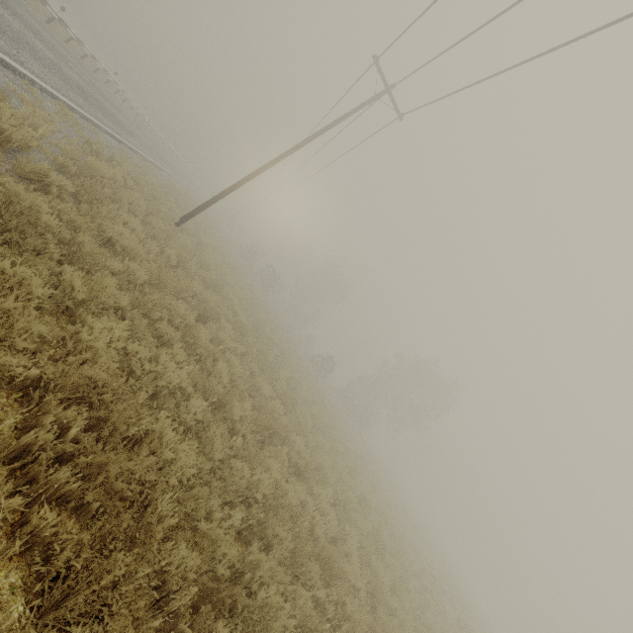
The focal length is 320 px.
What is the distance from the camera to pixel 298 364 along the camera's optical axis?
80.1 feet

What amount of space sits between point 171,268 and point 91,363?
6.94m

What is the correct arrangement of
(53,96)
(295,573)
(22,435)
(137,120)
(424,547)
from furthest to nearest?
(137,120) → (424,547) → (53,96) → (295,573) → (22,435)

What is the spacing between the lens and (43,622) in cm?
227

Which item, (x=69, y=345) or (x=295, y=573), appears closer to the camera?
(x=69, y=345)

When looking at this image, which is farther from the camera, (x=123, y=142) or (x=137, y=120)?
(x=137, y=120)

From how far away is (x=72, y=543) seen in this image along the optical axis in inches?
96.0

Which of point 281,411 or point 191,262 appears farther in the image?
point 191,262

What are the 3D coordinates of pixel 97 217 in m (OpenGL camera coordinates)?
(-4.51, 2.05, -6.52)

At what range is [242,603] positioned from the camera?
12.1ft

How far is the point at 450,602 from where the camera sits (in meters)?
17.1

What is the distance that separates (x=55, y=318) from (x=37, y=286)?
563mm

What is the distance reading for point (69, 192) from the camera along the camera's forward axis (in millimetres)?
6969

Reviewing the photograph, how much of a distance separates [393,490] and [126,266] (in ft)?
105

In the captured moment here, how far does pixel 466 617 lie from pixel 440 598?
622 cm

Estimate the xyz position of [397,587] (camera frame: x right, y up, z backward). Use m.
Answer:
(2.44, -8.19, -9.59)

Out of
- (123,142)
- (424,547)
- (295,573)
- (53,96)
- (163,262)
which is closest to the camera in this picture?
(295,573)

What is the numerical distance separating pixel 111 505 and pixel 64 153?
26.8 ft

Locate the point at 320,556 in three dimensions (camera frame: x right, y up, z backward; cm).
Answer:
(9, -467, -616)

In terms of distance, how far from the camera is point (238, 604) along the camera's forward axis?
3350 millimetres

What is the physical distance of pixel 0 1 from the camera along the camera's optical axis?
10.3 m

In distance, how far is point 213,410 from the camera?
6512mm
